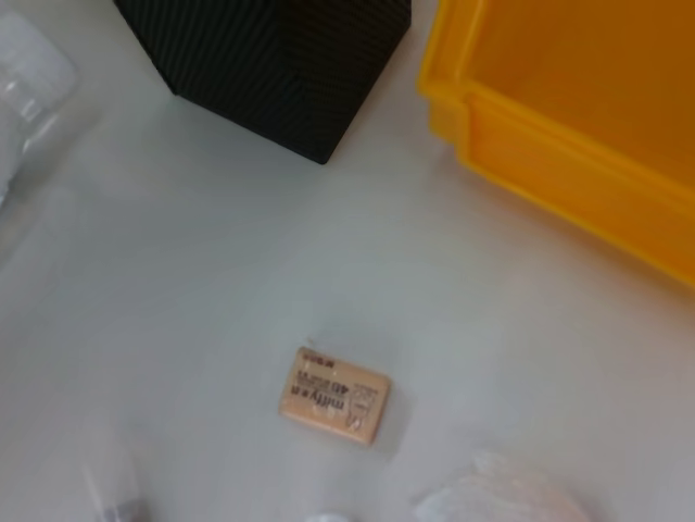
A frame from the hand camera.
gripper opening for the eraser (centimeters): 2.2
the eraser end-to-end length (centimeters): 3.3
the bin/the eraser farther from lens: eraser
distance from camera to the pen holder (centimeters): 19.7
